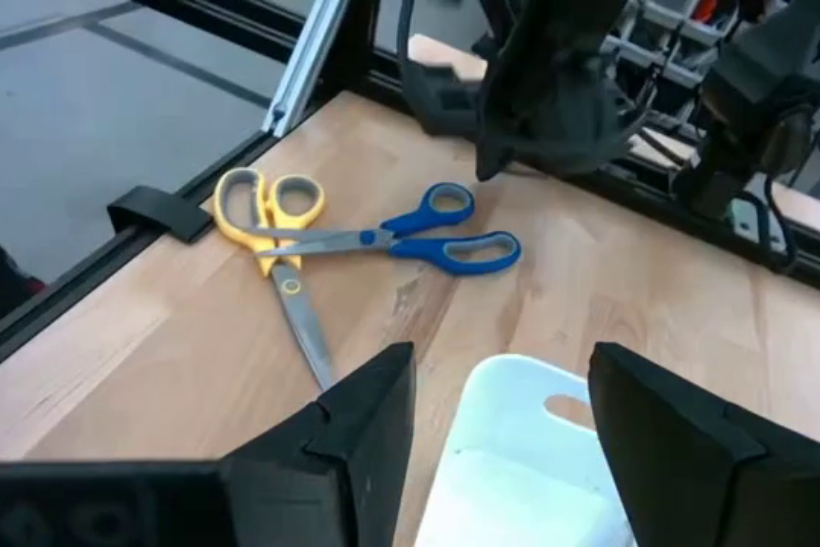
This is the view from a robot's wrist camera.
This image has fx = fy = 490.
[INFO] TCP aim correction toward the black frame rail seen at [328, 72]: 12.8 cm to the left, then 7.4 cm up
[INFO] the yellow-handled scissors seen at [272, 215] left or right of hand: Left
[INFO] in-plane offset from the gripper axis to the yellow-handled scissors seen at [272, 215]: 13.5 cm to the left, then 2.3 cm down
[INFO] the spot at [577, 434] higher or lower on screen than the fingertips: Lower
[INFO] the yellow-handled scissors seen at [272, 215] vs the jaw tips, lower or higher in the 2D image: Higher
